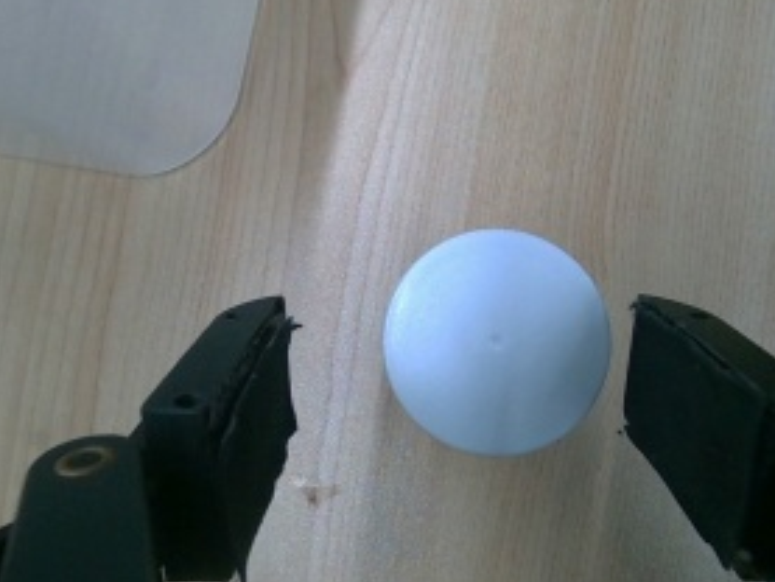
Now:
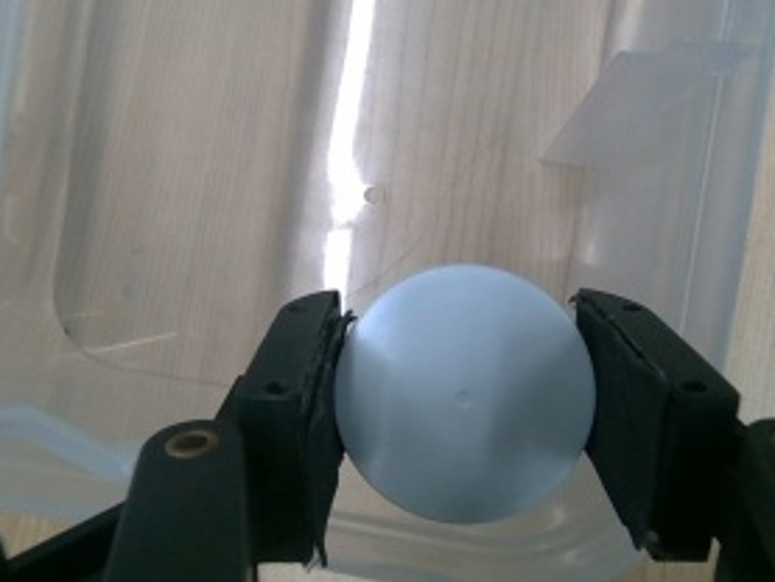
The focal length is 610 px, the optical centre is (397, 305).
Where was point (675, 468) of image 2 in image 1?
on the gripper
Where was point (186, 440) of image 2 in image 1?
on the gripper
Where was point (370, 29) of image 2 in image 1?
out of view
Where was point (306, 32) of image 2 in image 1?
out of view
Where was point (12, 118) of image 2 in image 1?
out of view
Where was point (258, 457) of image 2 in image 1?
on the gripper
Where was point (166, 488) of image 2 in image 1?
on the gripper
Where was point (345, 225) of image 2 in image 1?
out of view
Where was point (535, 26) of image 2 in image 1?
out of view
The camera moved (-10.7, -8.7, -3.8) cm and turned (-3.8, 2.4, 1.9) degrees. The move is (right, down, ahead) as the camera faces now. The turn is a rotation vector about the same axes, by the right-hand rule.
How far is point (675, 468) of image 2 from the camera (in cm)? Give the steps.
Same point in image 1: it moves with the camera, so can't triangulate
Depth by eye ≈ 7.2 cm
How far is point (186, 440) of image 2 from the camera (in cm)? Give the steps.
Same point in image 1: it moves with the camera, so can't triangulate
Depth by eye ≈ 7.0 cm
